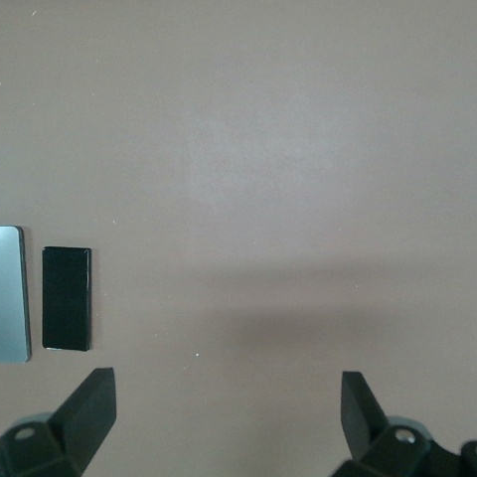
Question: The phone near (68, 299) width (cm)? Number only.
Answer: 7.4

